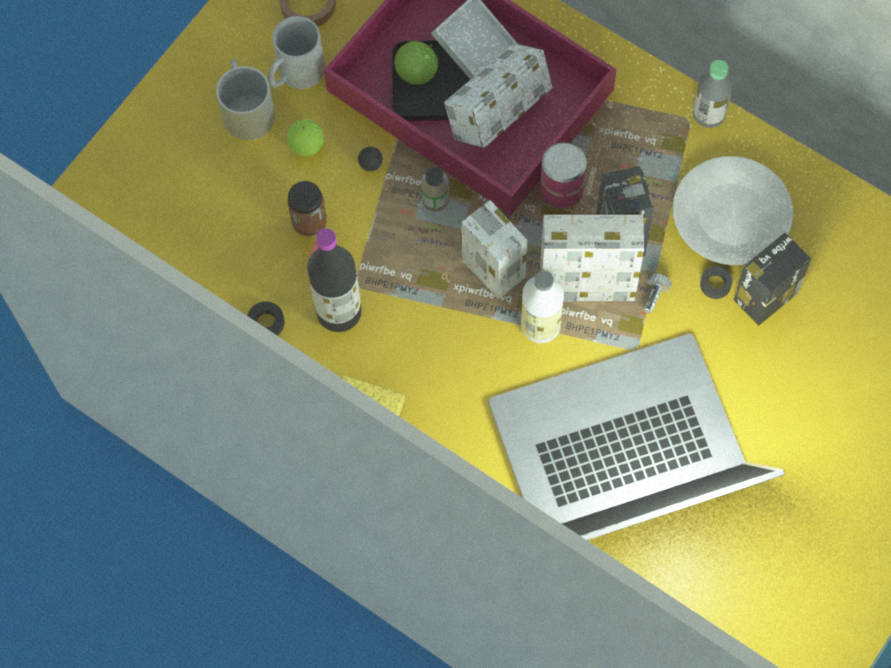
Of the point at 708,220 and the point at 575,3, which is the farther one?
the point at 575,3

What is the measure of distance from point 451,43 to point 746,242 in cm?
61.2

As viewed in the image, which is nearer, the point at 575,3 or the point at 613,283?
the point at 613,283

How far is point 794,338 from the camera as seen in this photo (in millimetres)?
3322

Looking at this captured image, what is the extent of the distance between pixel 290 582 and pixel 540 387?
2.825 feet

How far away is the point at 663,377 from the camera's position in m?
3.288

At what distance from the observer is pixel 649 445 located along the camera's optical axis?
127.75 inches

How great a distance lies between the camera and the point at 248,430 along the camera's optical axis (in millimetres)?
3207

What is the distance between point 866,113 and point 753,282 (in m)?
0.560

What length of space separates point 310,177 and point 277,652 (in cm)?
97.2

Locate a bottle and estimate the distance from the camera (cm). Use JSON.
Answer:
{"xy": [435, 190], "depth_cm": 334.9}

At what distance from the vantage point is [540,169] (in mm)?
3394

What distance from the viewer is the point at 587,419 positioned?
3.264m

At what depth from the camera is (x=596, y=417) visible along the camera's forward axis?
3265mm

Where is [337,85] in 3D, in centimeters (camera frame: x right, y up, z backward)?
(-18.6, 42.6, -345.3)

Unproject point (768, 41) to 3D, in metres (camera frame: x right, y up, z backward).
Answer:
(0.580, 0.526, -3.612)

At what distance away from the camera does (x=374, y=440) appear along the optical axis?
2.759m
